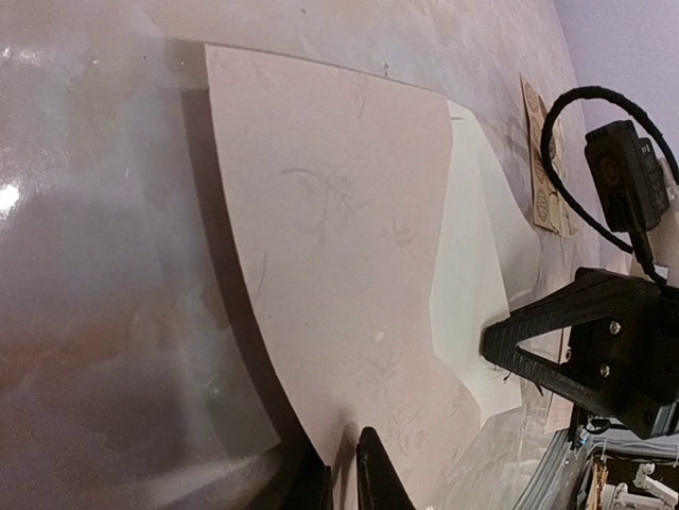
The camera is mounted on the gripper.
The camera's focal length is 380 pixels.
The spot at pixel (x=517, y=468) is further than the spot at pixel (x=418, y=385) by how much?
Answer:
by 10.3 centimetres
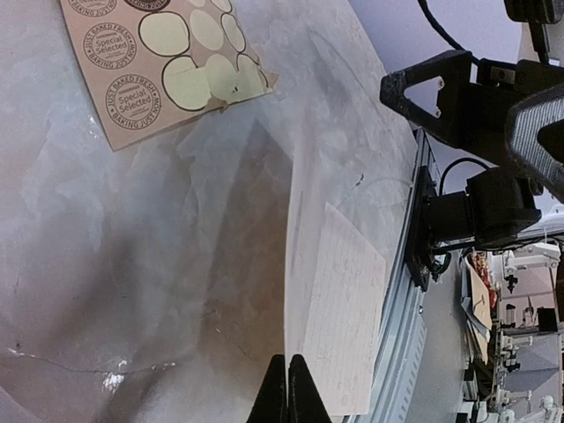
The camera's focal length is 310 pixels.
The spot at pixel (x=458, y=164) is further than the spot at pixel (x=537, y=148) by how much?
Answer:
by 45.2 centimetres
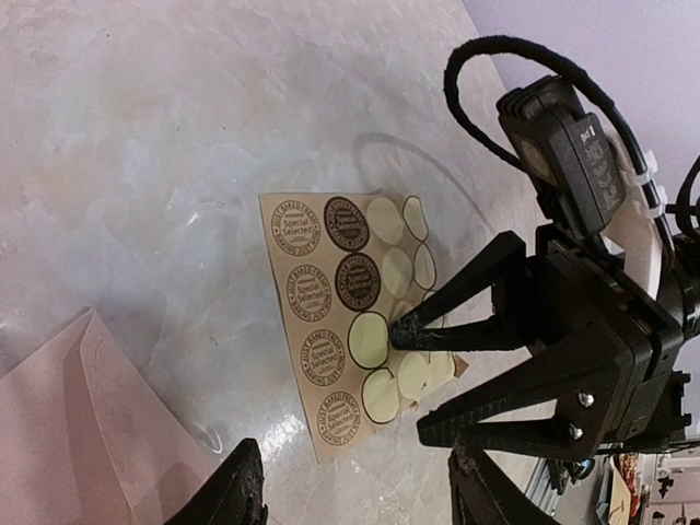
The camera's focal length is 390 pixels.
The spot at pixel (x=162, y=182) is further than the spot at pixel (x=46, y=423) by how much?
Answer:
by 4.2 centimetres
